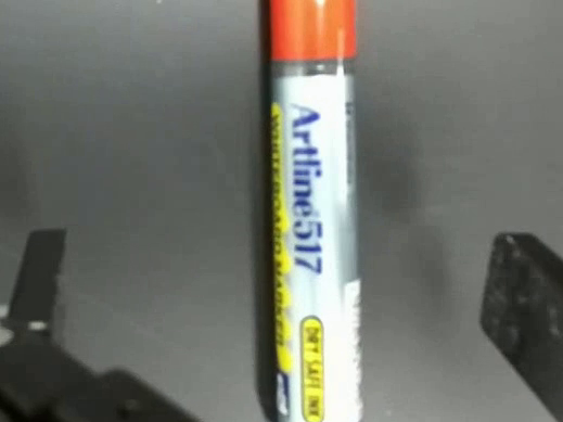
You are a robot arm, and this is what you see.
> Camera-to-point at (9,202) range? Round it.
Around 18 centimetres.
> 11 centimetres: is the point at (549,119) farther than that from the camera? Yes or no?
yes
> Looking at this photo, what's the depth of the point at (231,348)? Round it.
Estimated at 20 centimetres.
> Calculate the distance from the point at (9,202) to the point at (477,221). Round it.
I'd say 11 centimetres.
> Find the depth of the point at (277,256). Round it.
Close to 19 centimetres.
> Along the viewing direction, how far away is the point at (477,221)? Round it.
About 20 centimetres.
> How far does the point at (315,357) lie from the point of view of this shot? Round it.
It's about 19 centimetres away.
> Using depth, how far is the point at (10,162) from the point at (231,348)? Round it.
Just about 7 centimetres.
